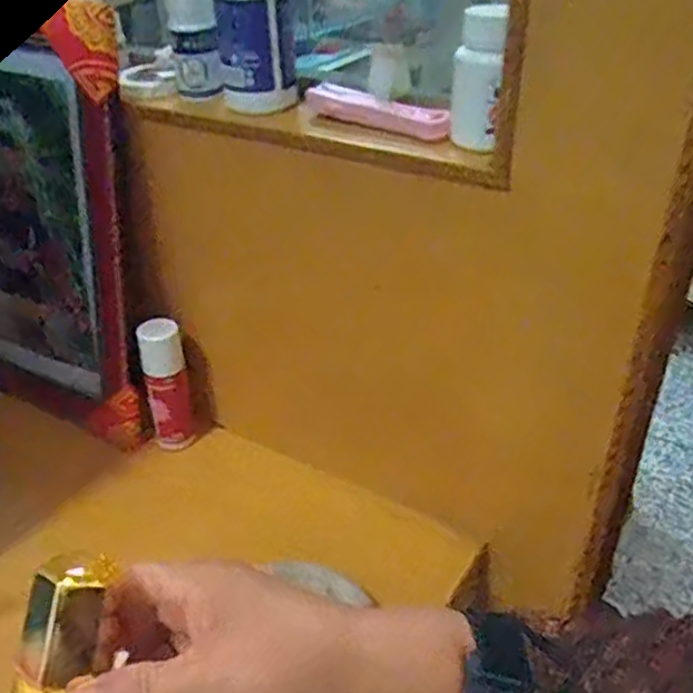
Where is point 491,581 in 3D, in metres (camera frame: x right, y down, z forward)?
(0.111, 0.179, 0.565)

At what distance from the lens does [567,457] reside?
1.605ft

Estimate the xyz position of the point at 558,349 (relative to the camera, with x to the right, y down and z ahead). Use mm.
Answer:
(132, 2, 459)

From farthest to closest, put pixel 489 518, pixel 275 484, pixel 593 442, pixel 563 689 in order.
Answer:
pixel 275 484 > pixel 489 518 > pixel 593 442 > pixel 563 689

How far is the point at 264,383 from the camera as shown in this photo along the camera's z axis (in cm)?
62.8

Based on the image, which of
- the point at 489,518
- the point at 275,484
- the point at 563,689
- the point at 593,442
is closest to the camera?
the point at 563,689

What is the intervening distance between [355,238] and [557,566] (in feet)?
0.89

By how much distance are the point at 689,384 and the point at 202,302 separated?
54.14 inches

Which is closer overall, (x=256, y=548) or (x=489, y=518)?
(x=489, y=518)

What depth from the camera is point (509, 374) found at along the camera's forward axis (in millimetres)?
492

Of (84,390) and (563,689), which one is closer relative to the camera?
(563,689)

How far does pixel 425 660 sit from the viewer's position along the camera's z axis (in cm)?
29.7

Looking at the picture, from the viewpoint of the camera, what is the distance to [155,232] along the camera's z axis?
594 mm

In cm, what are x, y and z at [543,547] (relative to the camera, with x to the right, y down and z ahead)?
(14.1, 14.4, 52.7)

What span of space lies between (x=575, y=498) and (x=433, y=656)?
0.759 feet

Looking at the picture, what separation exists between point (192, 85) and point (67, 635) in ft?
1.24

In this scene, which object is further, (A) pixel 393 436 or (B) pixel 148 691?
(A) pixel 393 436

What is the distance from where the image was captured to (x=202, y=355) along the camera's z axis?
641 mm

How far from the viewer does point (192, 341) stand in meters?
0.64

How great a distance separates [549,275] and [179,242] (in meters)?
0.30

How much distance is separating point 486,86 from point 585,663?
299mm

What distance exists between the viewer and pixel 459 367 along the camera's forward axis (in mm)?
520

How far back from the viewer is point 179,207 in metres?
0.57
